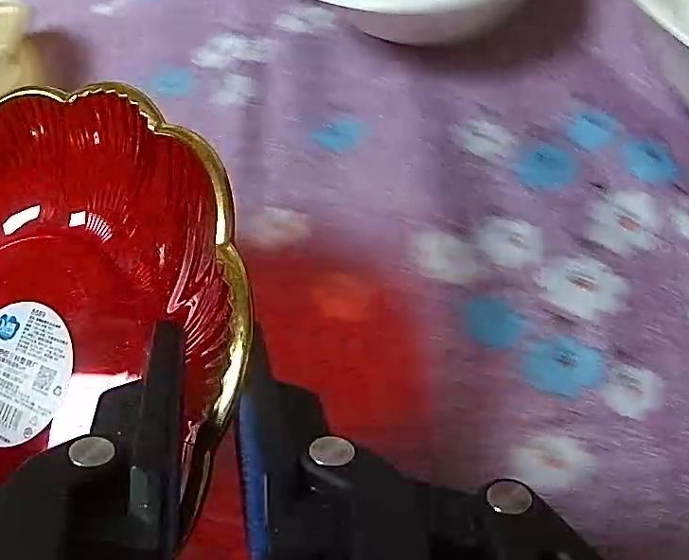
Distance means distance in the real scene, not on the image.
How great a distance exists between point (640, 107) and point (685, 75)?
0.120ft

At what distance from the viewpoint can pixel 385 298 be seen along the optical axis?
0.196 m

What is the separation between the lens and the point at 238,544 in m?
0.166

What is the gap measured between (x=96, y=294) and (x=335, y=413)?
82 mm

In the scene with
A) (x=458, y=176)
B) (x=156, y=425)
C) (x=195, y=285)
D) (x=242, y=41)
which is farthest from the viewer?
(x=242, y=41)

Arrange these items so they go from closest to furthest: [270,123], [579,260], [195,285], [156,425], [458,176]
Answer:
[156,425] → [195,285] → [579,260] → [458,176] → [270,123]

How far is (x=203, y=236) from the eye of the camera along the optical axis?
5.02 inches

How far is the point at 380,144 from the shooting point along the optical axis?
0.741 ft

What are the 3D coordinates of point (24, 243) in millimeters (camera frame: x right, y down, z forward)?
(-98, -9, 160)

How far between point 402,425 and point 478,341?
0.035 metres

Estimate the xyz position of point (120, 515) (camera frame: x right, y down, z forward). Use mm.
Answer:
(-28, 33, 70)

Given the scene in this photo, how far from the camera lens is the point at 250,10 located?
0.286 metres

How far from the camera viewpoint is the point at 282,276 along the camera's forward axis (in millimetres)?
210

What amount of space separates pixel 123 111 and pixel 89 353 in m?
0.067

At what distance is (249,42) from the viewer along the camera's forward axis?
27.4 cm

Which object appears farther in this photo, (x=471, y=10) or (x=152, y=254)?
(x=471, y=10)

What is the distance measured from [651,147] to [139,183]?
180 millimetres

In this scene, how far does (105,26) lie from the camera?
32.2 centimetres

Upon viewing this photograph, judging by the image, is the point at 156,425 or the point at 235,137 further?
the point at 235,137

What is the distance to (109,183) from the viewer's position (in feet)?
0.495

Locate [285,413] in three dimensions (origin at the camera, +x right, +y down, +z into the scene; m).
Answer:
(-0.009, 0.022, 0.092)

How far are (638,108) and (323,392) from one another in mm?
159
